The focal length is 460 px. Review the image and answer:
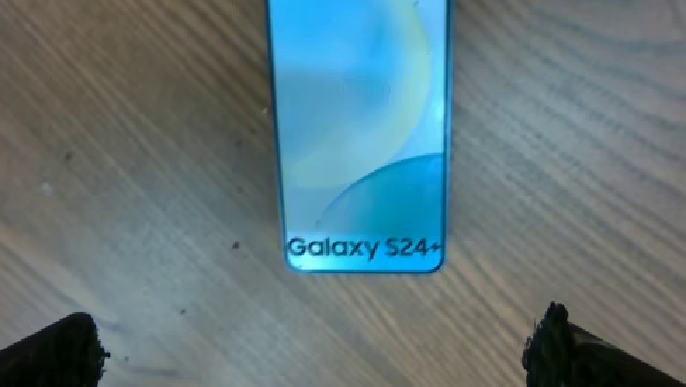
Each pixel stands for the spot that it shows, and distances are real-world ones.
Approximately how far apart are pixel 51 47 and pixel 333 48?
0.132 metres

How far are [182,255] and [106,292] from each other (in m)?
0.050

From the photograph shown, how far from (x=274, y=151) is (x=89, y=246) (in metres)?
0.114

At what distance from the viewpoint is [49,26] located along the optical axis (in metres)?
0.200

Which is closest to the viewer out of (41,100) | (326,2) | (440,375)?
(326,2)

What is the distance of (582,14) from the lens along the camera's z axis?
0.187 m

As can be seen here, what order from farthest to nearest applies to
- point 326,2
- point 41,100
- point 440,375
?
point 440,375 → point 41,100 → point 326,2

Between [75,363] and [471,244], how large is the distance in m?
0.173

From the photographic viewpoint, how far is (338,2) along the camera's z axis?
0.598ft

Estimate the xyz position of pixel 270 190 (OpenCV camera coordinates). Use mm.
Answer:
(-35, -1, 216)

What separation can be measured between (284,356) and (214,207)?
8.8 centimetres

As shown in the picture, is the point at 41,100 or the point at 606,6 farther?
the point at 41,100

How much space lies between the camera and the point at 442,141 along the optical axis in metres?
0.195

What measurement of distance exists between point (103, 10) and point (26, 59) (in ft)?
0.153

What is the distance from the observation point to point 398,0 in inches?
7.10

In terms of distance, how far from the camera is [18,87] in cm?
20.9

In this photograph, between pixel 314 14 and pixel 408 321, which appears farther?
pixel 408 321

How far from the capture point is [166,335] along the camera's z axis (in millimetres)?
244

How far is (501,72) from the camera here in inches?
7.68

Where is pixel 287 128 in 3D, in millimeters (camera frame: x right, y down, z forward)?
(-24, -28, 199)

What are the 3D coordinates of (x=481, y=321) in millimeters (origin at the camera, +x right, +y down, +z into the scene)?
(68, 63, 229)

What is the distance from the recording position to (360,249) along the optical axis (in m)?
0.213
